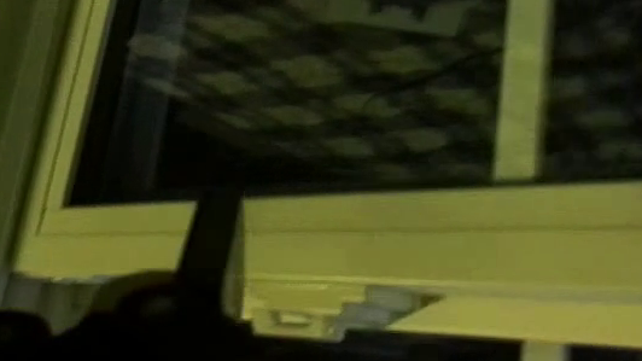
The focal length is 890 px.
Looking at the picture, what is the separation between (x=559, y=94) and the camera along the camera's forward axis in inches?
11.86

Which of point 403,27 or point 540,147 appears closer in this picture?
point 540,147

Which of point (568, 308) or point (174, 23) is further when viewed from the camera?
point (174, 23)

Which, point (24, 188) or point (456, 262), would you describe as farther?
point (24, 188)

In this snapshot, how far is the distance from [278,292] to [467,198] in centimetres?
9.1

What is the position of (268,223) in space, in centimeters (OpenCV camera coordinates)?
(-2.1, 1.7, 35.8)

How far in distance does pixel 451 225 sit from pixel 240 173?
140 mm

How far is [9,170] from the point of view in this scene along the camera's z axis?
47.5cm

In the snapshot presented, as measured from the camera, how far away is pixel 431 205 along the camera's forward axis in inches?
12.33

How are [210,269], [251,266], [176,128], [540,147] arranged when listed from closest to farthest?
1. [210,269]
2. [540,147]
3. [251,266]
4. [176,128]

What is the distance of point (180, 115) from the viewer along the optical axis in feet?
1.54

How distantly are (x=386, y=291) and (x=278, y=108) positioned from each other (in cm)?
12.3

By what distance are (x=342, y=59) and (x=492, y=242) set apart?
0.13 m

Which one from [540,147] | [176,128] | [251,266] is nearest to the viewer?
[540,147]

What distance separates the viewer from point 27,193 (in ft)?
1.57

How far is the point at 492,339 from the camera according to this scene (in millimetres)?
329

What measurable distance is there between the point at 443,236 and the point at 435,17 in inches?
3.87

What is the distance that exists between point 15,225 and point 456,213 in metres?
0.27

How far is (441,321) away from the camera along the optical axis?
1.067ft

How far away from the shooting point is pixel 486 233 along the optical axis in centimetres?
29.6

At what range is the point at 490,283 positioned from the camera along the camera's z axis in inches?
11.42

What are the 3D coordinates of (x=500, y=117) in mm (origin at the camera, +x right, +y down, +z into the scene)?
(63, -22, 311)

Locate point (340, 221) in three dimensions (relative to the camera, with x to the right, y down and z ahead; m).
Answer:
(0.007, 0.015, 0.336)
